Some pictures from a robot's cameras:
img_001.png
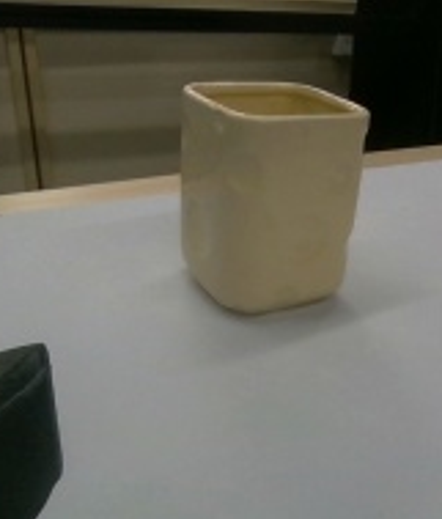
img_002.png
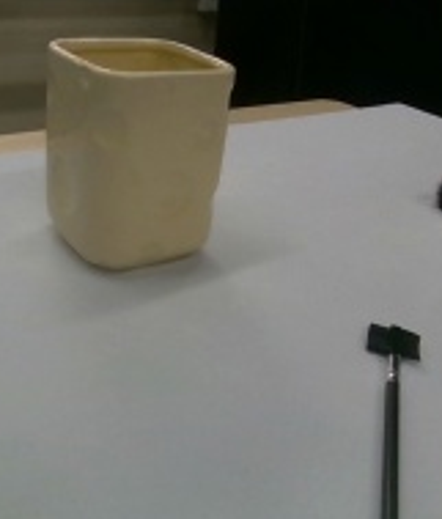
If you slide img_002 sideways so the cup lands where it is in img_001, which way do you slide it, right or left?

right

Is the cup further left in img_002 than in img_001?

yes

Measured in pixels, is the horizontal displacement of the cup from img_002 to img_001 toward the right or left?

right

